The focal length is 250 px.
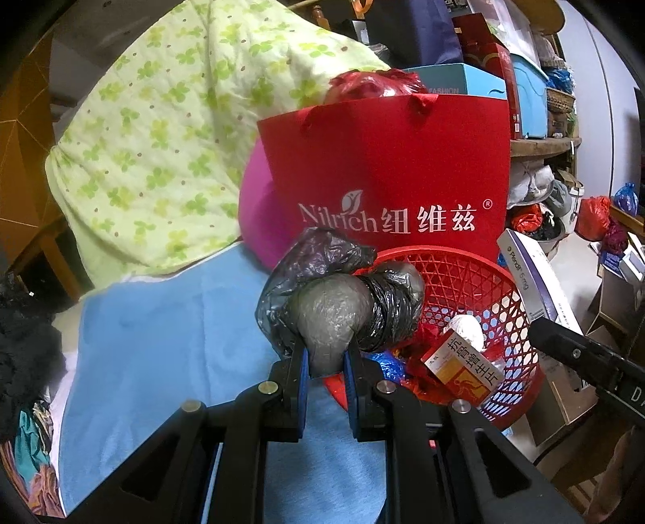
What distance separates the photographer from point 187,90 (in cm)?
72.3

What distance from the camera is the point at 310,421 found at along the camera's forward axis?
0.282m

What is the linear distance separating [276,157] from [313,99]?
0.349 metres

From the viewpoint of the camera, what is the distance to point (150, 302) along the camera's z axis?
0.620m

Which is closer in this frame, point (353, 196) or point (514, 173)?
point (353, 196)

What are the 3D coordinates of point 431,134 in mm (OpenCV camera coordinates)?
(122, -153, 216)

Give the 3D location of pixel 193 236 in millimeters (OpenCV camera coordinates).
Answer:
(-502, -152, 870)

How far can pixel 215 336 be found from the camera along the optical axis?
44.7 cm

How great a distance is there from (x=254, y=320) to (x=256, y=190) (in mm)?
300

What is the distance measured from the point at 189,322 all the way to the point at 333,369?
509 mm

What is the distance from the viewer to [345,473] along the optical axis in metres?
0.218

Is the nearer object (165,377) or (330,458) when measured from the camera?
(330,458)

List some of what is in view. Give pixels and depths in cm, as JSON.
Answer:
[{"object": "red paper gift bag", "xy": [383, 169], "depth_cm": 25.9}, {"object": "blue cloth", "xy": [161, 342], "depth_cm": 46.8}, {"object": "round red plastic lattice basket", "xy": [476, 281], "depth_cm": 28.0}]

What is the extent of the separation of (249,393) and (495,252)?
36.0cm

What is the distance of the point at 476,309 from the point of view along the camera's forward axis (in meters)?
0.287

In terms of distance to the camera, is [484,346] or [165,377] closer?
[484,346]

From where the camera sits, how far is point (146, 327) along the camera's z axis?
1.740 ft

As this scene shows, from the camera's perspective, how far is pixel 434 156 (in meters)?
0.232
